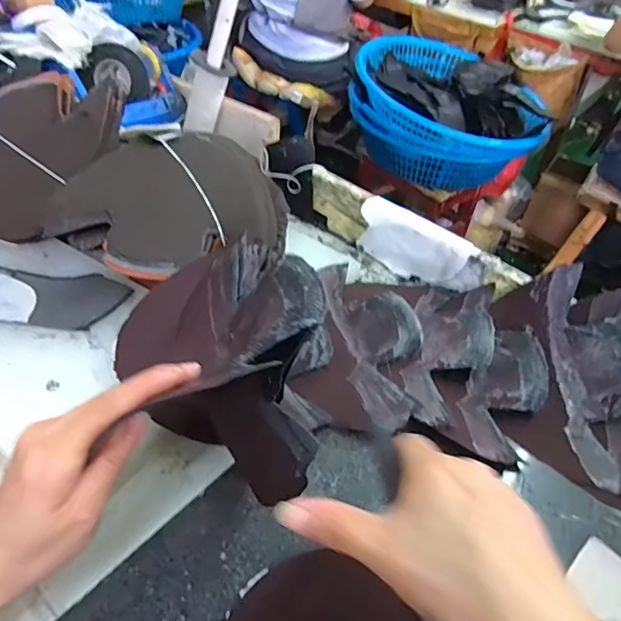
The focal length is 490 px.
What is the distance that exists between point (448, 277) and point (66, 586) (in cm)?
46.9

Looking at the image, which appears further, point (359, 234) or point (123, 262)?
point (359, 234)

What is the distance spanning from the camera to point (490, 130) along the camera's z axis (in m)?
1.24

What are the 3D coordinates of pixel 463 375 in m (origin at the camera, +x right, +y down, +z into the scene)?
(0.147, 0.062, 0.474)

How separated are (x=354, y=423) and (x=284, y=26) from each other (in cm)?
139.1

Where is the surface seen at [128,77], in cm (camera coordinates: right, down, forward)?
(-26.7, -34.2, 72.6)

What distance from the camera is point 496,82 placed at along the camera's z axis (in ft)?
4.16

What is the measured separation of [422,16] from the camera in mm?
1450

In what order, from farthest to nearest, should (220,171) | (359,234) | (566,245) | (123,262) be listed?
1. (566,245)
2. (359,234)
3. (220,171)
4. (123,262)

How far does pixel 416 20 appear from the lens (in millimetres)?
1475

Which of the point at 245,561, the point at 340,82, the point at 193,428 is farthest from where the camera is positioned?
the point at 340,82

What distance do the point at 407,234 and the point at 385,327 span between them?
14.7 cm

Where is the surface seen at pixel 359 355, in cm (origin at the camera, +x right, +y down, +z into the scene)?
(4.7, 4.4, 47.6)

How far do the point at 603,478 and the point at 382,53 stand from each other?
1231 millimetres

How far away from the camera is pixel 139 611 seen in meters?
0.33

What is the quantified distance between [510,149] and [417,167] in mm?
225

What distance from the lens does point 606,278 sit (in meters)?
1.65

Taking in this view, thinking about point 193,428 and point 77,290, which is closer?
point 193,428

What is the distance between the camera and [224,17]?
62.1 centimetres

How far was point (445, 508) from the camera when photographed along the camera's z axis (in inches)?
8.56

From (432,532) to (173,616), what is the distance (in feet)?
0.69

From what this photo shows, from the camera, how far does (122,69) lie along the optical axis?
718mm

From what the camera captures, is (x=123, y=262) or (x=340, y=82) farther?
(x=340, y=82)
